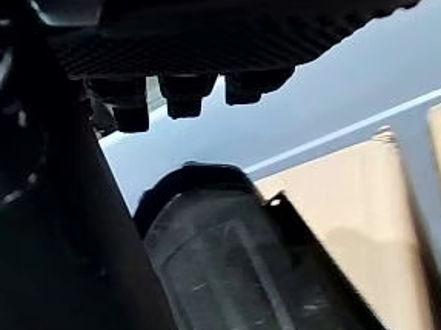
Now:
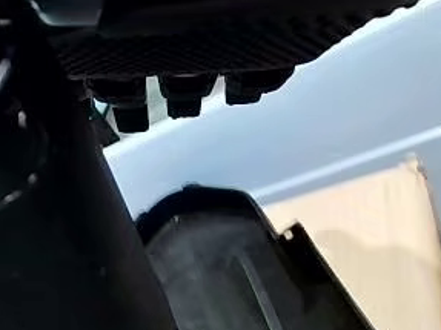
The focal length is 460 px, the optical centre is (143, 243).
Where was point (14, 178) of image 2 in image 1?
on the gripper
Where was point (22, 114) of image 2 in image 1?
on the gripper
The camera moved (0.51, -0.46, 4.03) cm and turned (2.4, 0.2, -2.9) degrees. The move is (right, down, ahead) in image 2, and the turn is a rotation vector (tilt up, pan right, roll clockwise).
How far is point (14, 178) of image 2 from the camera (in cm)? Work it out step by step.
Match in image 1: it moves with the camera, so can't triangulate
Depth by eye ≈ 5.4 cm
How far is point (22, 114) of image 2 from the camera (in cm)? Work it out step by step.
Match in image 1: it moves with the camera, so can't triangulate
Depth by eye ≈ 5.2 cm
